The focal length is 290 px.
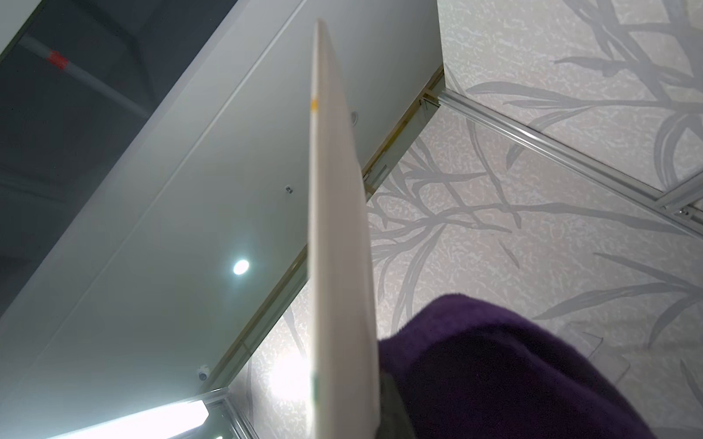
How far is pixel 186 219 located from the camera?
1755mm

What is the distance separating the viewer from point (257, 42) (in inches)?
58.67

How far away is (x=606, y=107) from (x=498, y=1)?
0.875 ft

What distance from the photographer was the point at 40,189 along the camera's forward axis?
5.248ft

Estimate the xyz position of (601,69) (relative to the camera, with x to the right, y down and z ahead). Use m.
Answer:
(0.415, -0.233, 0.471)

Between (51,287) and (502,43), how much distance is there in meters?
2.072

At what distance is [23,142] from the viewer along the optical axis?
165.7 centimetres

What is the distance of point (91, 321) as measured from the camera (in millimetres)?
1698

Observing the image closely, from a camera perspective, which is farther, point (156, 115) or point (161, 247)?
point (161, 247)

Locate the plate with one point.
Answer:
[337,269]

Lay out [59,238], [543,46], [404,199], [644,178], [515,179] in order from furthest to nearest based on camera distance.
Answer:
[59,238]
[404,199]
[515,179]
[644,178]
[543,46]

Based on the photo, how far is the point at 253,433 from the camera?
2.631ft

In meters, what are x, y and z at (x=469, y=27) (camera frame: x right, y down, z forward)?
(0.241, -0.366, 0.587)

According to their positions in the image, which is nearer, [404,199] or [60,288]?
[404,199]

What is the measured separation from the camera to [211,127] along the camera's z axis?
5.135 ft

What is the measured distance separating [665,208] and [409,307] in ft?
1.839

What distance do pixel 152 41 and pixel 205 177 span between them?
2.660 feet

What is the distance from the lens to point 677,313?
1.797 feet
